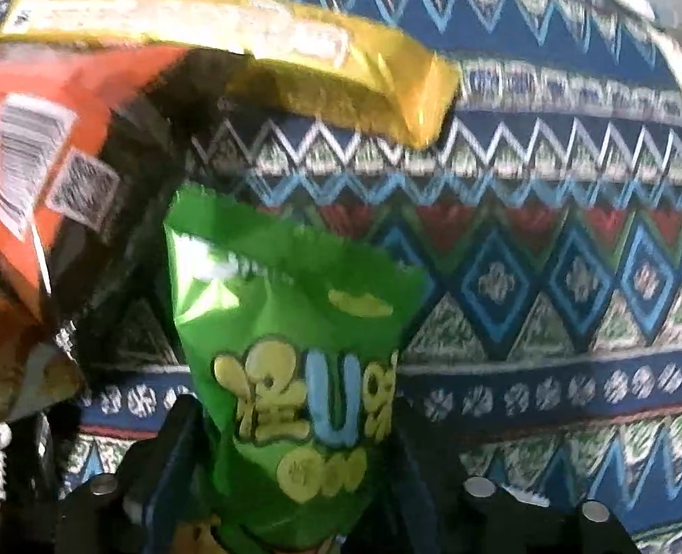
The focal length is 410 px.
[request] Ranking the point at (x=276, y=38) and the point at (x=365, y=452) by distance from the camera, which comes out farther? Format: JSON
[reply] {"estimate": "point at (x=276, y=38)"}
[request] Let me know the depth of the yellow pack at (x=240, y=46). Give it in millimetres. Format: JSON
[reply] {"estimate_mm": 121}
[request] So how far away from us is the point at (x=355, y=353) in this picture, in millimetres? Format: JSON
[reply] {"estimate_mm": 92}
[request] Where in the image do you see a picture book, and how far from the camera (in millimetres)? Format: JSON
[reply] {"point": null, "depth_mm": null}
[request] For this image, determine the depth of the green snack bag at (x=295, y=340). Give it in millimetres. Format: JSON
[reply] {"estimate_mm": 86}
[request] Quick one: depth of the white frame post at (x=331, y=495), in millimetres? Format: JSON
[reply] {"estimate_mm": null}
